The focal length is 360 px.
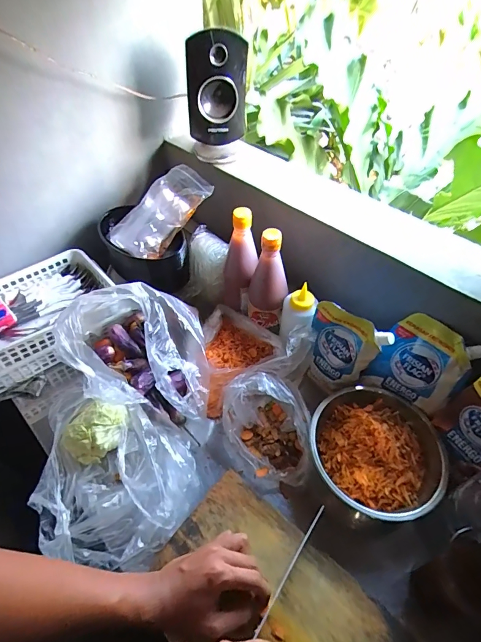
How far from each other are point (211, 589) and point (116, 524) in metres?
0.17

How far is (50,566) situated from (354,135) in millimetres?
1532

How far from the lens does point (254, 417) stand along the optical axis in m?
0.59

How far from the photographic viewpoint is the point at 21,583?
12.97 inches

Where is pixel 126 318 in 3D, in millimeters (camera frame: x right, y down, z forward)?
(-222, -4, 703)

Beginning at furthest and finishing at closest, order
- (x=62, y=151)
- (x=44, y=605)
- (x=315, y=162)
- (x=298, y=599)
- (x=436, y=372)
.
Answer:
(x=315, y=162) → (x=62, y=151) → (x=436, y=372) → (x=298, y=599) → (x=44, y=605)

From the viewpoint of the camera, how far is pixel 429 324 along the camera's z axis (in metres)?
0.55

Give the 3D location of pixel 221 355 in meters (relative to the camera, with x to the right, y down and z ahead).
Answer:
(-0.035, 0.062, 0.648)

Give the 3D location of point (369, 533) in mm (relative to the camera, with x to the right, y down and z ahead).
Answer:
(203, 335, 570)

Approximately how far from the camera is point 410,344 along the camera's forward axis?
1.845ft

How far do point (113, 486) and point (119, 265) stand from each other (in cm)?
41.1

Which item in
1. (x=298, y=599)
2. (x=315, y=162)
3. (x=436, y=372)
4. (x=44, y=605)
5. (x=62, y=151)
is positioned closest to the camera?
(x=44, y=605)

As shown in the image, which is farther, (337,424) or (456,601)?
(337,424)

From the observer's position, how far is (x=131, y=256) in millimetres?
688

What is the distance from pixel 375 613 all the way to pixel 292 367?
326 millimetres

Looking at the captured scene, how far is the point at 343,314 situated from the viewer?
539 millimetres

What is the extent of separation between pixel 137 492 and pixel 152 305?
0.888 feet

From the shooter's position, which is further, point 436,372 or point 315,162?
point 315,162

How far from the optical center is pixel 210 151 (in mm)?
730

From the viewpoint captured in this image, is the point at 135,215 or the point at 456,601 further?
the point at 135,215

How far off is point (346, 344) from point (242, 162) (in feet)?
1.48

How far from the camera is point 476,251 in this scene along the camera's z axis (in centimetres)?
72.4

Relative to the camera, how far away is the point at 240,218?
1.895 ft
